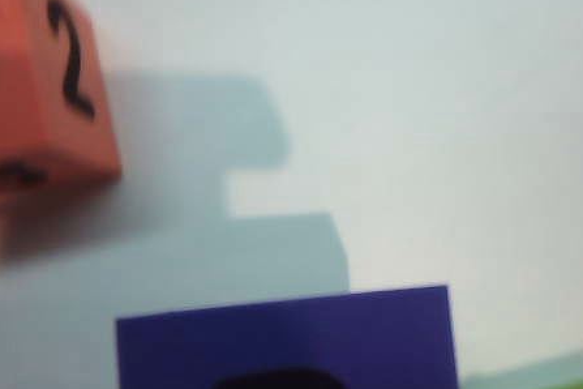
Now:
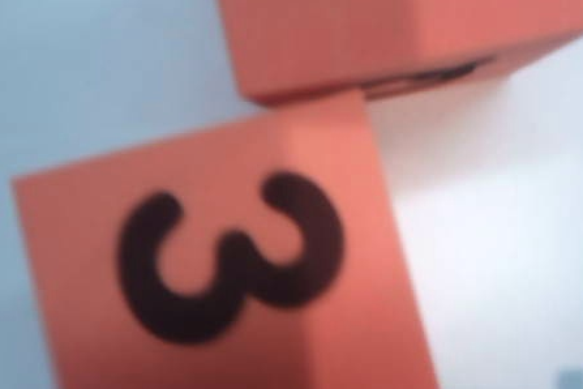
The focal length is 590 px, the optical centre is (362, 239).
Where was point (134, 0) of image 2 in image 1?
out of view
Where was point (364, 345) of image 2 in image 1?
out of view
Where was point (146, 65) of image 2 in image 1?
out of view
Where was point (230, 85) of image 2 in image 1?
out of view
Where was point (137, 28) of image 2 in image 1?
out of view
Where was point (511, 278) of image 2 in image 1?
hidden
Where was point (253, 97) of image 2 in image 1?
out of view
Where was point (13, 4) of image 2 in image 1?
out of view
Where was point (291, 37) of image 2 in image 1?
out of view
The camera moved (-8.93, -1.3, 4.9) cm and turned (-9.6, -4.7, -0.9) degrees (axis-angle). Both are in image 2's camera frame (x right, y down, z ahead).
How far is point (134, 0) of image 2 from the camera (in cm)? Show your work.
Same point in image 1: out of view, so can't triangulate
Estimated depth ~ 12.5 cm
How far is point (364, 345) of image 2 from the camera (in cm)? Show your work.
Same point in image 1: out of view, so can't triangulate
Estimated depth ~ 7.9 cm
